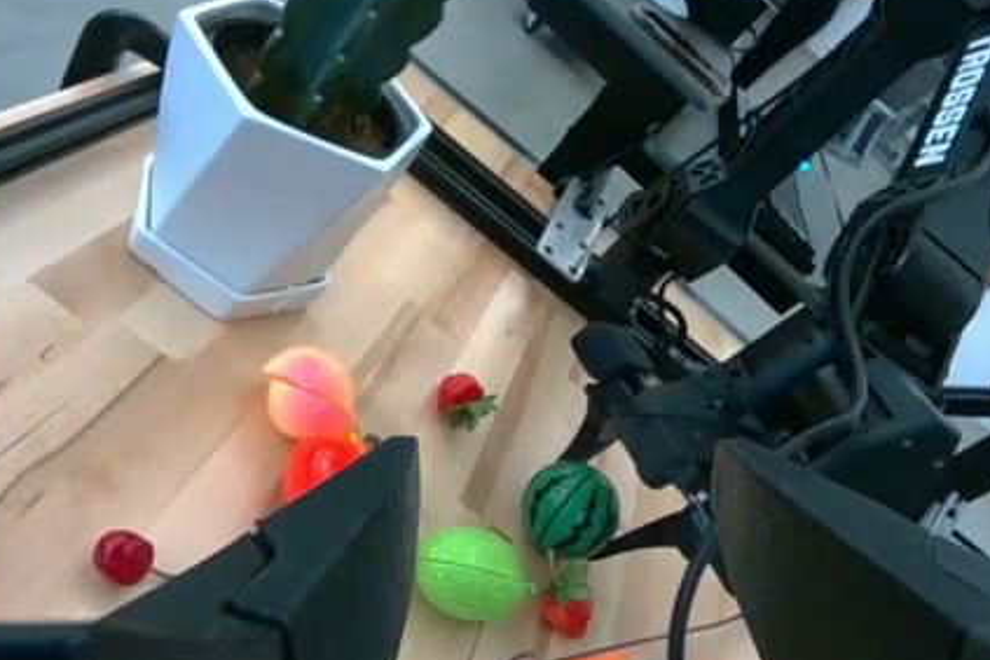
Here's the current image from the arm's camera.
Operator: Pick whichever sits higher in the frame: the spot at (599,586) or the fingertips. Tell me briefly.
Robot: In the frame, the fingertips appear higher than the spot at (599,586).
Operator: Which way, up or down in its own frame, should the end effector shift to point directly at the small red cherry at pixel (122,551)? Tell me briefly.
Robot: The gripper should go down.
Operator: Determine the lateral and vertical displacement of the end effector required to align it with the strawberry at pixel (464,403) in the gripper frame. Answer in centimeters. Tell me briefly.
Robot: It's 3.5 centimeters to the left and 15.8 centimeters down.
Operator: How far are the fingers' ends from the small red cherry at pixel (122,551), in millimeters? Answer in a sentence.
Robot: Measured from the fingertips, the small red cherry at pixel (122,551) is 278 millimeters away.
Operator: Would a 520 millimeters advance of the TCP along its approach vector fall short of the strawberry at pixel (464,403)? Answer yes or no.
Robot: no
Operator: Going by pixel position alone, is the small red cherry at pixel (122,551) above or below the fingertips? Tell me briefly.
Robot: The small red cherry at pixel (122,551) appears below the fingertips in the frame.
